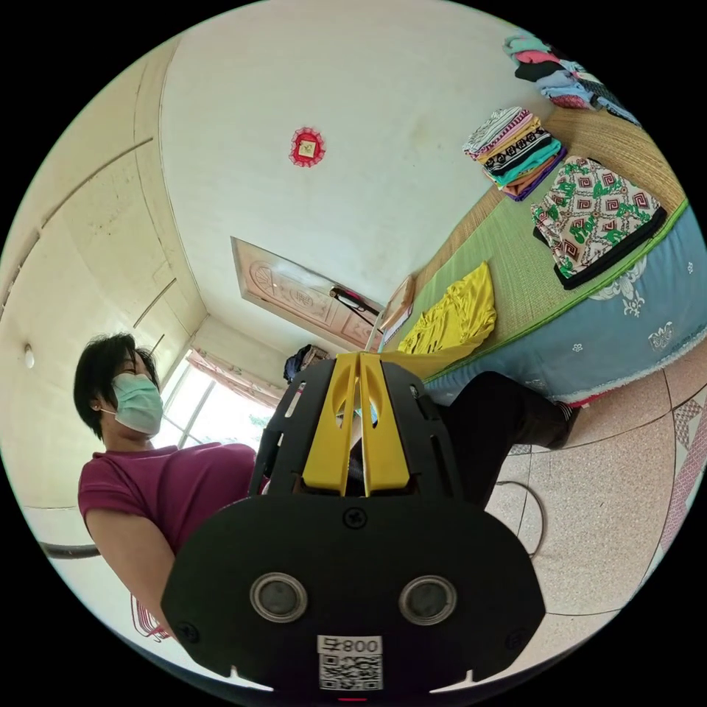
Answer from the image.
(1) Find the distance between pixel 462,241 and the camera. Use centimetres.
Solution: 100.7
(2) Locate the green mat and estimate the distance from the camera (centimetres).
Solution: 507,257, 55.3 cm
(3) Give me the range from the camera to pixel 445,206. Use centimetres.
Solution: 106.0
